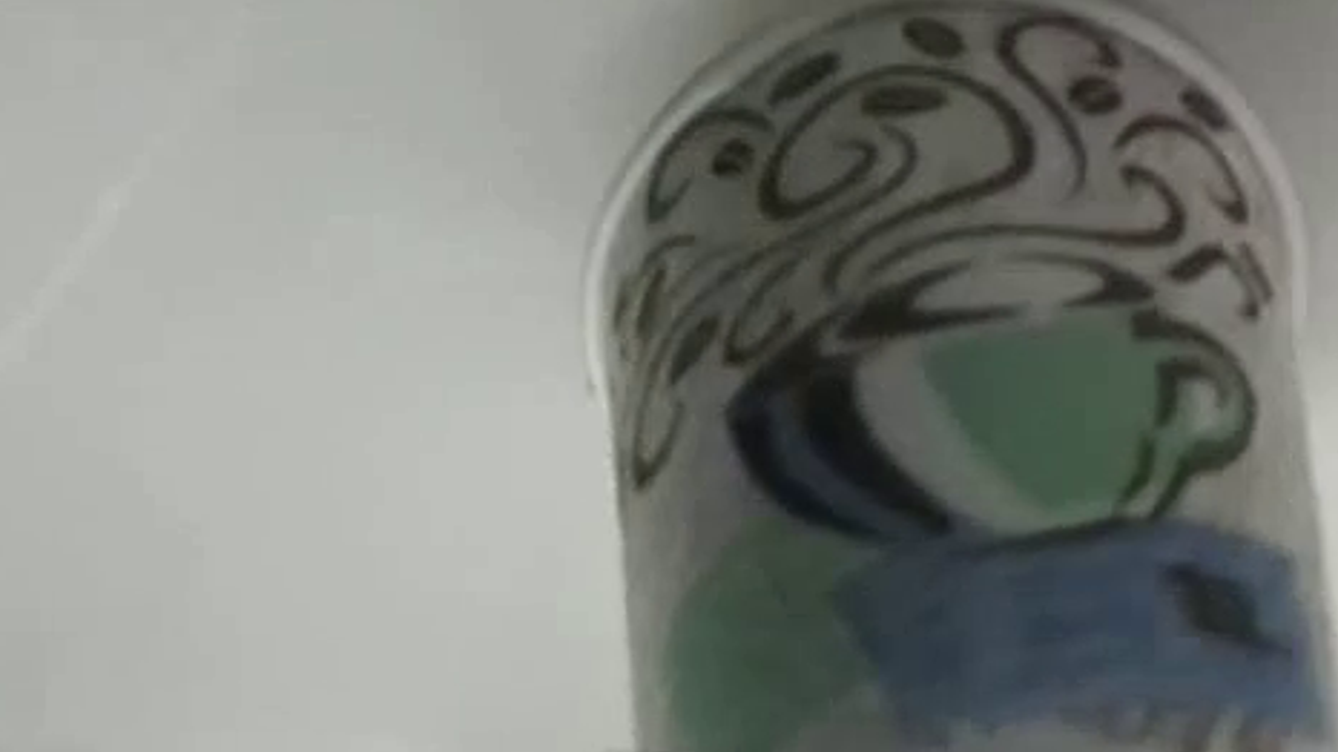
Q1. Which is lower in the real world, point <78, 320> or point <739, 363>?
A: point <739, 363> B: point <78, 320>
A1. B

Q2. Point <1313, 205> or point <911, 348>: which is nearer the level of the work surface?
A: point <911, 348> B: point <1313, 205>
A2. B

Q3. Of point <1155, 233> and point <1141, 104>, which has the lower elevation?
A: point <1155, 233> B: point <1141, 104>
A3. B

